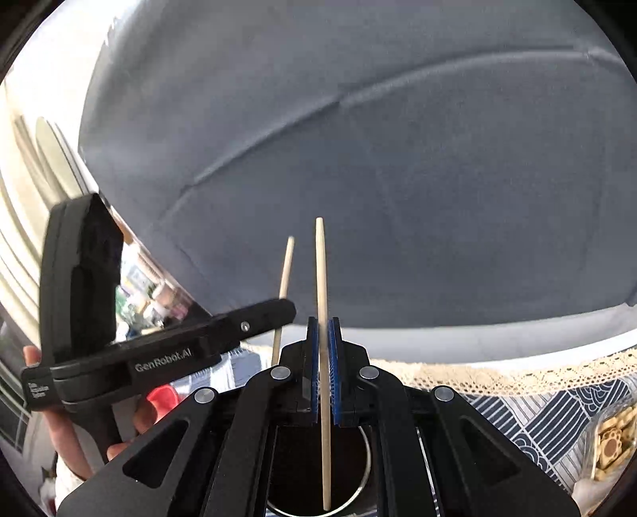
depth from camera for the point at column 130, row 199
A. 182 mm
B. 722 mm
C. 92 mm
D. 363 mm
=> D
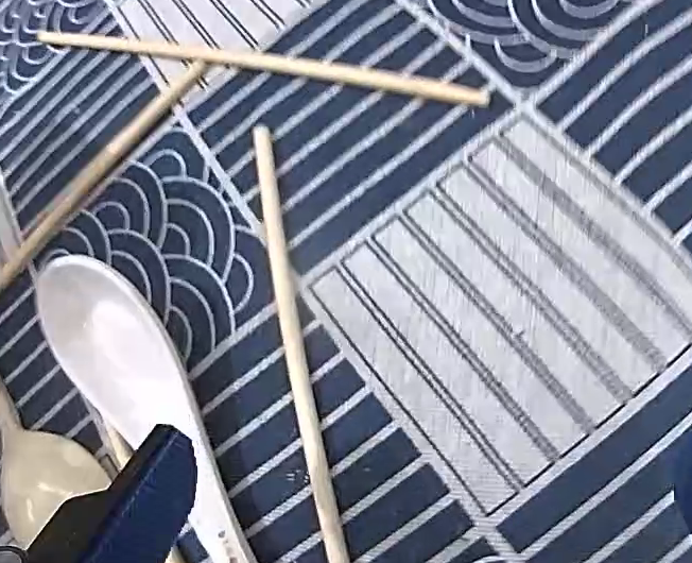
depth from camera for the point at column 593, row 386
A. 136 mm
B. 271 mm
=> A
